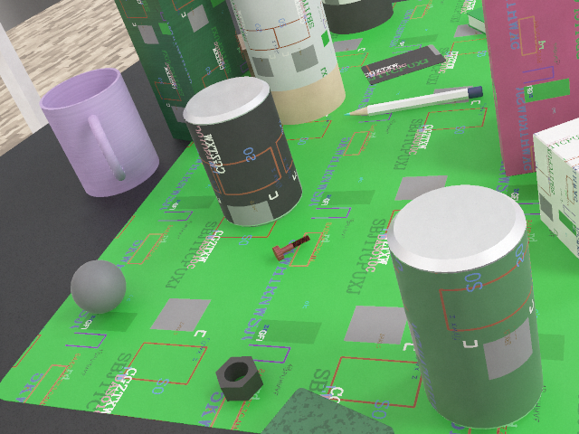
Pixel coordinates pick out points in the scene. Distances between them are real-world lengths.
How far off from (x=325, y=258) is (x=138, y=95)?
494 mm

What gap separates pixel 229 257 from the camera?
57.5 centimetres

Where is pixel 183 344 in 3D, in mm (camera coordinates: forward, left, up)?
(505, 77, -92)

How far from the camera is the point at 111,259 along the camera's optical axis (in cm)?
62.3

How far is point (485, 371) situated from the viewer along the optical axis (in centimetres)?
34.9

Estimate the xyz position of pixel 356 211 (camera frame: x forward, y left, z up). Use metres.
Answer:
(0.578, -0.056, 0.005)

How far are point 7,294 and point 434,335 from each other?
16.88 inches

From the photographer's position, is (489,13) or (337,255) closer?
(489,13)

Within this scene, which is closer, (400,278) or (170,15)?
(400,278)

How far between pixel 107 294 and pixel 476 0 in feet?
1.97

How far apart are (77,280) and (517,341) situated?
0.34 m

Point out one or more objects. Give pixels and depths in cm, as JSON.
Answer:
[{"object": "nut", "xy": [242, 385], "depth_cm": 43.7}, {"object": "mug", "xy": [99, 124], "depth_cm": 65.7}]

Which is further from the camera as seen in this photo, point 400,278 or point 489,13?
point 489,13

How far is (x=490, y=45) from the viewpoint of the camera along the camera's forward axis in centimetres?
49.5

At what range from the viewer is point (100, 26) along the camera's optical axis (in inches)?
174.35

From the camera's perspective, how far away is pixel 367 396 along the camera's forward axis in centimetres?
42.0

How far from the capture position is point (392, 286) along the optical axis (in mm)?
493

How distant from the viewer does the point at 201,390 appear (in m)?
0.46
